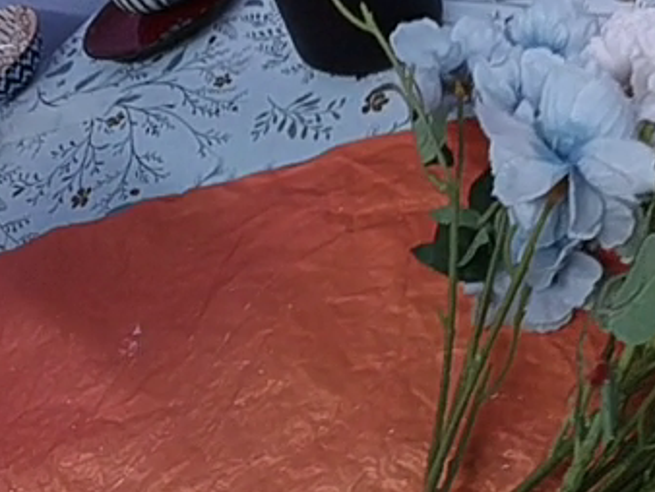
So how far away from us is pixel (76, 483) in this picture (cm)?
About 28.5 centimetres.
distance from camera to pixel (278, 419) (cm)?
About 27.3 centimetres.
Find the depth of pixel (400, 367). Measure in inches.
About 10.6 inches.
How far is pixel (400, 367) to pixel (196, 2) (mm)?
About 382 millimetres.
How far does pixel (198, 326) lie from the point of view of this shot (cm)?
About 32.0 centimetres.
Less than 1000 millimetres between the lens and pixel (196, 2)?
Yes.
